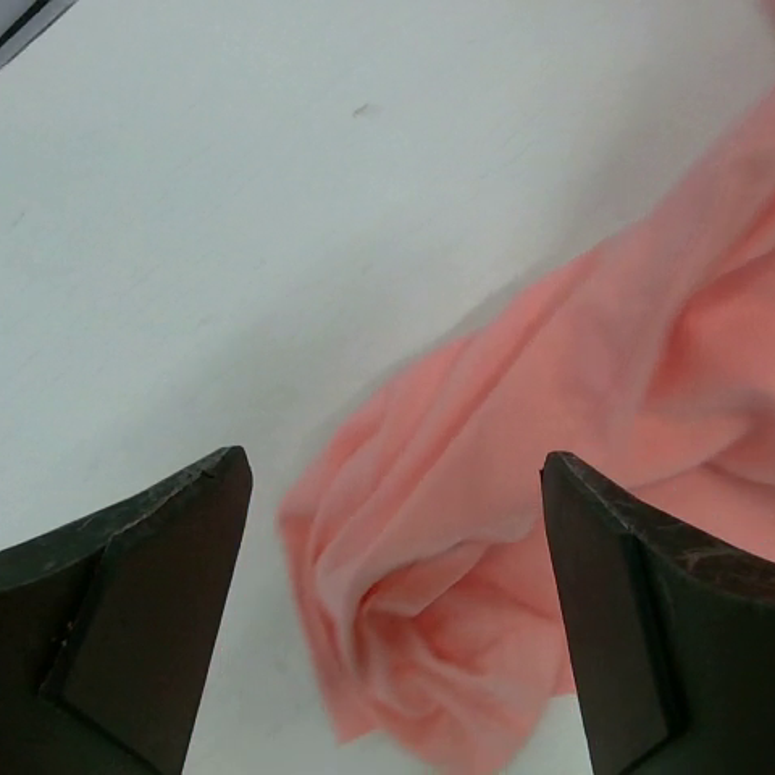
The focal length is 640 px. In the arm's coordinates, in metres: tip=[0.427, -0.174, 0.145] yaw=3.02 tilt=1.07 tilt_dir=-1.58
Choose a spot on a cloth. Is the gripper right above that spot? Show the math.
Cloth: at (738, 356)
Where the gripper would land: (432, 474)
Gap right in the picture ~ 0.096 m
Gap up in the picture ~ 0.038 m
Picture right, in the arm's axes = (cos(yaw), sin(yaw)) = (cos(3.02), sin(3.02)) = (-0.993, 0.121)
Picture up, in the arm's axes = (-sin(yaw), cos(yaw)) = (-0.121, -0.993)
Move = gap right * picture right + gap up * picture up = 0.096 * (-0.993, 0.121) + 0.038 * (-0.121, -0.993) = (-0.100, -0.026) m
New position = tip + move = (0.427, -0.174) + (-0.100, -0.026) = (0.327, -0.200) m
Length of the move = sqrt((-0.100)**2 + (-0.026)**2) = 0.103 m
Lined up (within 0.02 m)? 0.103 >= 0.02, so no
